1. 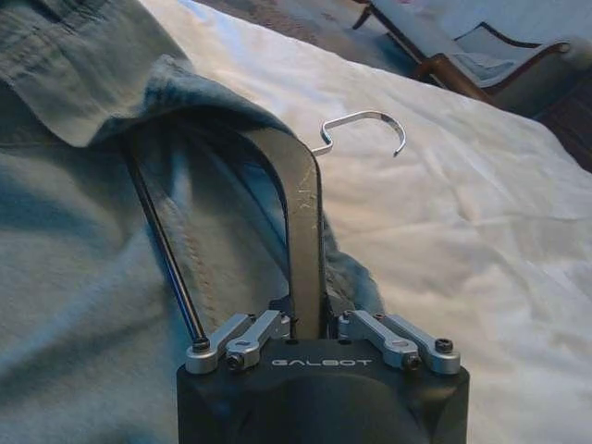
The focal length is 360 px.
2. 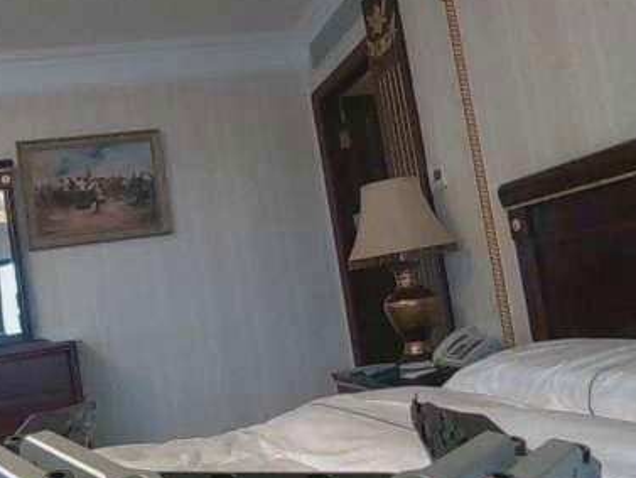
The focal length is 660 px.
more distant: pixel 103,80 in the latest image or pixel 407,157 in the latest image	pixel 103,80 in the latest image
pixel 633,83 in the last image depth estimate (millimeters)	1864
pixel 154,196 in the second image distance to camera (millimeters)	3663
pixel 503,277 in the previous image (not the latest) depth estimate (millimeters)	448
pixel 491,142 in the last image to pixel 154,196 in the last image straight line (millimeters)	1952
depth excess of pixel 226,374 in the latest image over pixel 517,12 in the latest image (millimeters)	1412
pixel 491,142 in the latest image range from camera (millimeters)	2455
